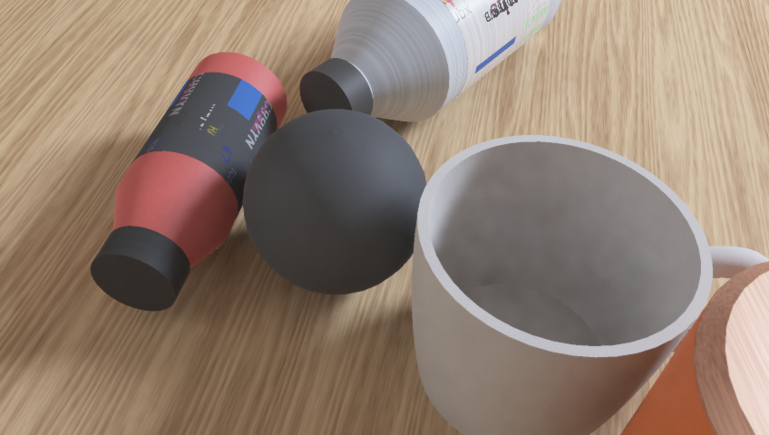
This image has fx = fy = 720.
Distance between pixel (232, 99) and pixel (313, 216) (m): 0.081m
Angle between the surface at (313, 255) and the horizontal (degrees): 77°
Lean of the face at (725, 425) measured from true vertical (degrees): 45°
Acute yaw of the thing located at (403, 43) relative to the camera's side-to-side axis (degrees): 51°
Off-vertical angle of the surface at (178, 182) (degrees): 63°
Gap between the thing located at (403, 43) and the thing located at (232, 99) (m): 0.008m
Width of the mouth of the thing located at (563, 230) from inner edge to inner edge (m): 0.078m
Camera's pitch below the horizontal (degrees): 47°
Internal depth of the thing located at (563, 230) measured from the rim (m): 0.067m
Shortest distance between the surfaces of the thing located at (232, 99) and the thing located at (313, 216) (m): 0.006m
